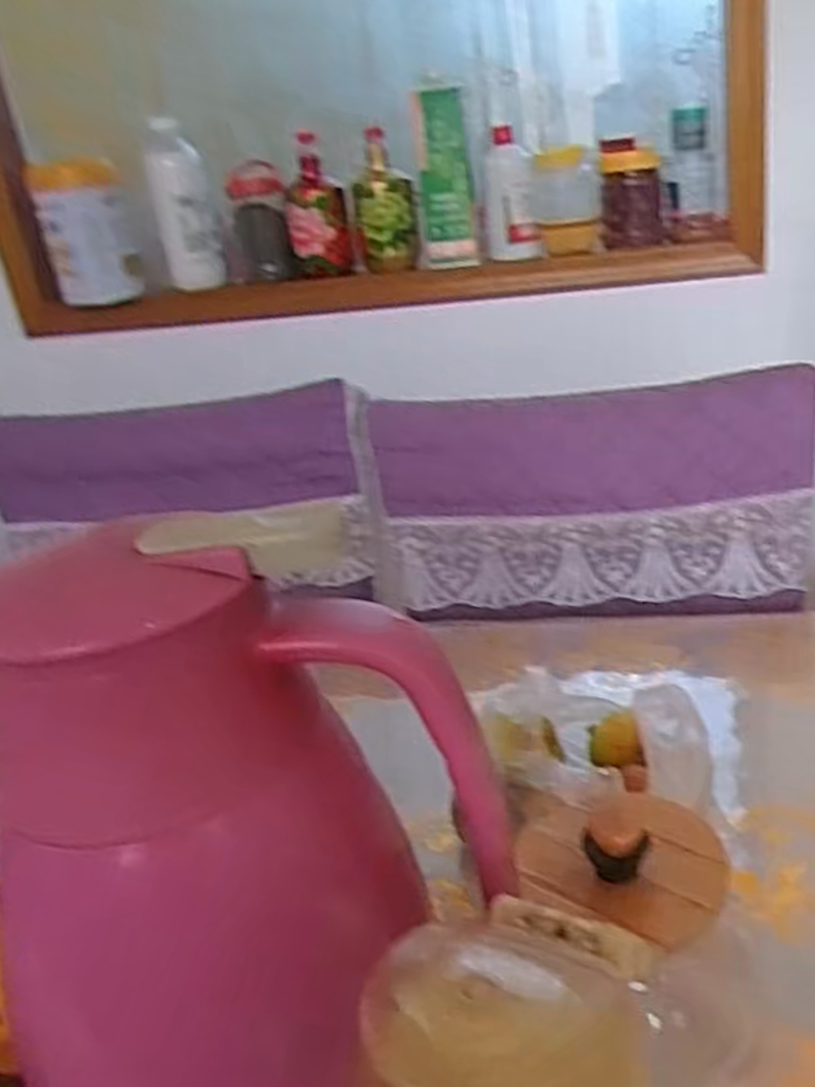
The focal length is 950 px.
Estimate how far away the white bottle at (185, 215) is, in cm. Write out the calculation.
Edges: (163, 116), (203, 292)
Actual span ≈ 27.6 cm
Apparent span = √((203 - 163)² + (292 - 116)²) = 180 px
Depth = focal length × actual span / apparent span = 950 × 27.6 / 180 = 145.7 cm
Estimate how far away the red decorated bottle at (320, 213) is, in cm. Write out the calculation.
Edges: (302, 130), (326, 277)
Actual span ≈ 22.2 cm
Apparent span = √((326 - 302)² + (277 - 130)²) = 149 px
Depth = focal length × actual span / apparent span = 950 × 22.2 / 149 = 141.5 cm
